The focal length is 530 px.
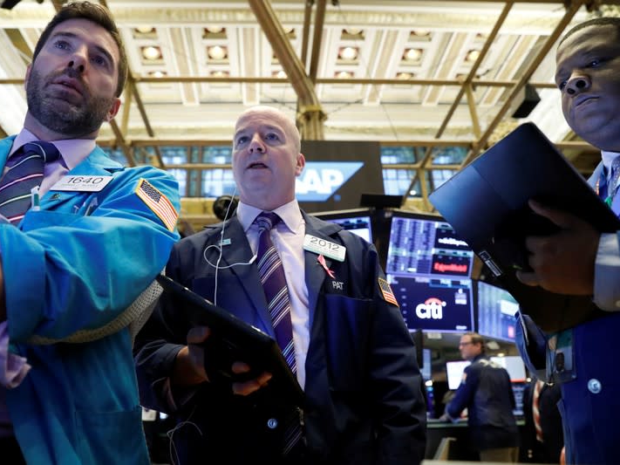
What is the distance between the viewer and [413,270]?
14.8 ft

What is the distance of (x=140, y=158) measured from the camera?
11.1 meters

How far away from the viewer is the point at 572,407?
54.5 inches

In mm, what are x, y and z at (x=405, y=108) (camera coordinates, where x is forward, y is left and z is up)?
(12354, -2186, 2850)

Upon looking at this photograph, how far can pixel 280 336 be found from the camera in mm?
1701

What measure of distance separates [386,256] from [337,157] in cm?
127

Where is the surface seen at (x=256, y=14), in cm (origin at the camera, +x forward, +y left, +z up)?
(582, 58, 238)

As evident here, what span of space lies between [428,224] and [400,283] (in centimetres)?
55

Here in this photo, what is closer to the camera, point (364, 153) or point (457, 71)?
point (364, 153)

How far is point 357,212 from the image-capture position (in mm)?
3912

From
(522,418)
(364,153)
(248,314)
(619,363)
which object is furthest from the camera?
(522,418)

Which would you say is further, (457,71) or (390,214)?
(457,71)

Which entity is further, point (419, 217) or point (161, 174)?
point (419, 217)

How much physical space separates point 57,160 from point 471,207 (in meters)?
1.15

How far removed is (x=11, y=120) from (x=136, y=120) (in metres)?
3.19

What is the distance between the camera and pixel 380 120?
12366mm

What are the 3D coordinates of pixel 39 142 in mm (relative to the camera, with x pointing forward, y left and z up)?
(1500, 766, 255)

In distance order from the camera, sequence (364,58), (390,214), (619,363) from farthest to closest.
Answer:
(364,58) → (390,214) → (619,363)

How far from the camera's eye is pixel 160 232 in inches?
48.9

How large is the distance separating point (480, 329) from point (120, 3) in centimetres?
664

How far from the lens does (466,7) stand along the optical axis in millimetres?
8154

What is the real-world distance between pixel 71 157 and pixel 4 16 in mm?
7539

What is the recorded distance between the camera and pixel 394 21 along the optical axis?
863cm
